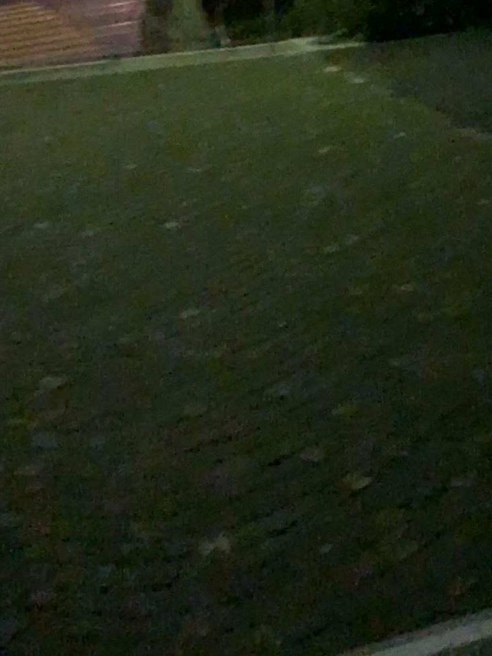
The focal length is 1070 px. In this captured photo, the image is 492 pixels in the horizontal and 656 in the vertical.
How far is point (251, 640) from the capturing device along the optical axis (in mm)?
2591

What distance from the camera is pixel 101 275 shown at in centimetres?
497

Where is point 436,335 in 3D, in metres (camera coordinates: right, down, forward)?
(0.73, 0.03, 4.09)

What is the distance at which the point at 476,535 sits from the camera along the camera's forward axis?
2.90 meters

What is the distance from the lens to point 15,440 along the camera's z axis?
359cm

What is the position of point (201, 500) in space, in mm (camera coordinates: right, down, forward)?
(-130, 507, 3196)

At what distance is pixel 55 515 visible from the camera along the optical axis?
317cm

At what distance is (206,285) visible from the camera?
4770 millimetres

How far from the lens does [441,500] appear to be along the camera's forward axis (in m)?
3.09

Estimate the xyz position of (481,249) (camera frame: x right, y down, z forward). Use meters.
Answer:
(1.09, -0.36, 4.88)

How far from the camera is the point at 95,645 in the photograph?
8.65ft

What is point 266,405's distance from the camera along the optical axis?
3705 mm
